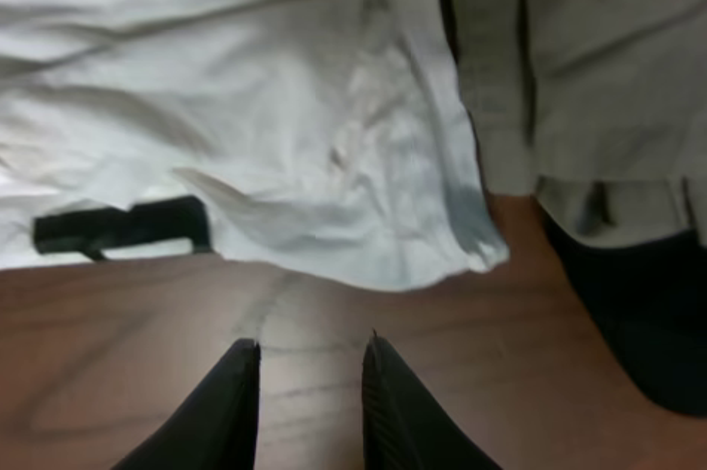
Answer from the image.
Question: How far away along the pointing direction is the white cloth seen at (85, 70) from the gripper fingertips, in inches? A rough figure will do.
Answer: The forward distance from the fingertips along the gripper's pointing direction to the white cloth seen at (85, 70) is 6 inches.

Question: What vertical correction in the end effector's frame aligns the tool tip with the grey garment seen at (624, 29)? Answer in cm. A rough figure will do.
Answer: The gripper's vertical error to the grey garment seen at (624, 29), expressed in its own frame, is 6 centimeters up.

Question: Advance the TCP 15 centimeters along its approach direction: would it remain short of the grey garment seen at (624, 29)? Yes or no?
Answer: no

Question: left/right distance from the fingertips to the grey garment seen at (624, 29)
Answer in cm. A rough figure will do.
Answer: The side offset from the fingertips to the grey garment seen at (624, 29) works out to 11 centimeters to the right.

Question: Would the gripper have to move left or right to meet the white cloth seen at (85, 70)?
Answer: Relative to the gripper, the white cloth seen at (85, 70) is on the left.

